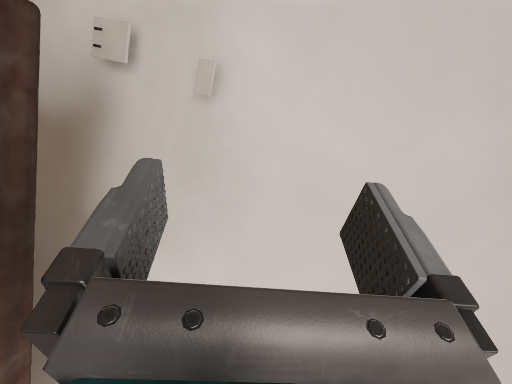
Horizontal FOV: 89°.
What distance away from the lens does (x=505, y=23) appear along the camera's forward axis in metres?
0.537

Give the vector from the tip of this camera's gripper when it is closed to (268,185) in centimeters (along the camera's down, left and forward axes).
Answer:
(-2.3, -3.3, 60.7)

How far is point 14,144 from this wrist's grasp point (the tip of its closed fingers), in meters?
0.442

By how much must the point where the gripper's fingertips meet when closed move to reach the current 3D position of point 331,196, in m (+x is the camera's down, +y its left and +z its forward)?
(0.008, -0.199, 0.563)

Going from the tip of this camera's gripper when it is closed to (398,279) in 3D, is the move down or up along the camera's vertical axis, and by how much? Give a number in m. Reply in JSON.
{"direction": "down", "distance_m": 0.027}

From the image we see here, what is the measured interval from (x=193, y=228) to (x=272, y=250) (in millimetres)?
263

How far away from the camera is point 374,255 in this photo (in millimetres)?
111

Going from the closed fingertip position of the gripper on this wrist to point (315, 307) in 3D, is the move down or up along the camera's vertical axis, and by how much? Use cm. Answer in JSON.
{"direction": "down", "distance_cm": 2.4}

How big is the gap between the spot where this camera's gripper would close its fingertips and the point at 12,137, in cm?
44.0

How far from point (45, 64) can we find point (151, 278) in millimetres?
819

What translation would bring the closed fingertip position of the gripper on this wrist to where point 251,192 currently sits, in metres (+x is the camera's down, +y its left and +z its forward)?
(-0.003, 0.016, 0.625)

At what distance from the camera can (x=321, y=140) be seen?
677 mm

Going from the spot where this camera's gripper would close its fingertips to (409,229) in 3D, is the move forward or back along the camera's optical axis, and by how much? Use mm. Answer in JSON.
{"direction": "back", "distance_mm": 31}

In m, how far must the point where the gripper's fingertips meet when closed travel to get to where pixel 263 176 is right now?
0.609

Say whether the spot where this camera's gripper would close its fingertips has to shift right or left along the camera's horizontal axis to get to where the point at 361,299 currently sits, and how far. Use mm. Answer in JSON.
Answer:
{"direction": "right", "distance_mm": 25}

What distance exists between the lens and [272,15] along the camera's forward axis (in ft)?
2.162

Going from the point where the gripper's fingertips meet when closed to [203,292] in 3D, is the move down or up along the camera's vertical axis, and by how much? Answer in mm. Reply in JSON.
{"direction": "down", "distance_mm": 20}

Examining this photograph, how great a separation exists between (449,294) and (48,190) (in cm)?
123.6

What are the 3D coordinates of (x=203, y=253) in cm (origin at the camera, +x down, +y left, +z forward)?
(19.8, 16.9, 83.7)

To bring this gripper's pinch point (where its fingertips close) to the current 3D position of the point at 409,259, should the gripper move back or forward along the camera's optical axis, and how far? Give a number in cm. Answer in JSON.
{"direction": "back", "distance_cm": 4.1}
